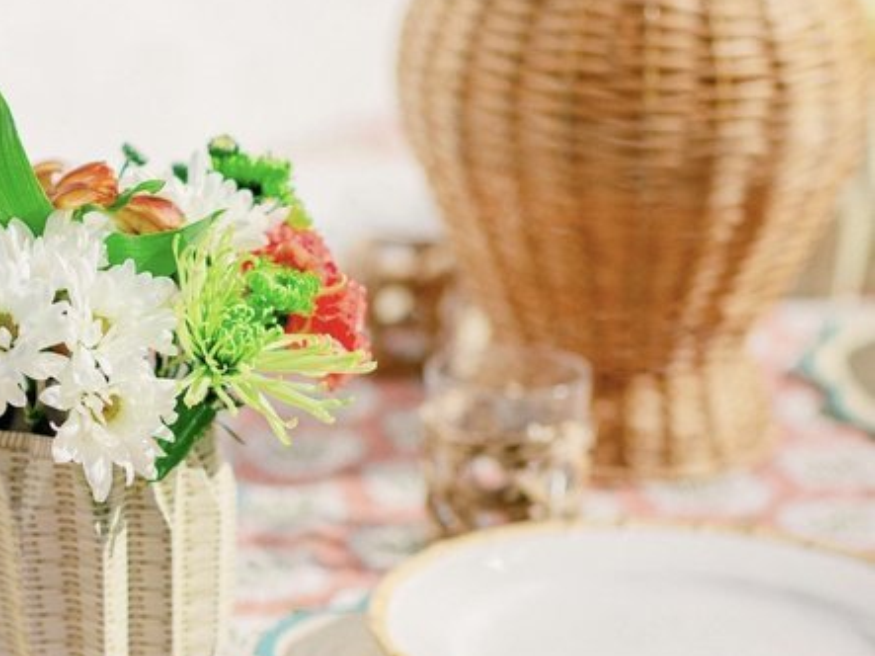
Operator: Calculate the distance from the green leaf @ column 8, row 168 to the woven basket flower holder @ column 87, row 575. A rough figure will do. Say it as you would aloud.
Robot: Seventeen centimetres
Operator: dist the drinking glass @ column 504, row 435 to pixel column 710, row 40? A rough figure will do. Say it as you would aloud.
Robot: Twenty-two centimetres
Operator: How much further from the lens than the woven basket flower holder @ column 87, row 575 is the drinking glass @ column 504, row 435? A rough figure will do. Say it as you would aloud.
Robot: Twenty-five centimetres
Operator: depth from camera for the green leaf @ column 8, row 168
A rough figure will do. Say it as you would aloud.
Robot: One hundred two centimetres
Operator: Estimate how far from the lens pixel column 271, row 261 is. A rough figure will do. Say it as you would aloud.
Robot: One hundred five centimetres
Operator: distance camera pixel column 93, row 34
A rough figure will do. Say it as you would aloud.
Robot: One hundred sixty-eight centimetres
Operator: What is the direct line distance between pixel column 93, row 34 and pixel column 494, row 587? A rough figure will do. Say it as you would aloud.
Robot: Sixty-four centimetres
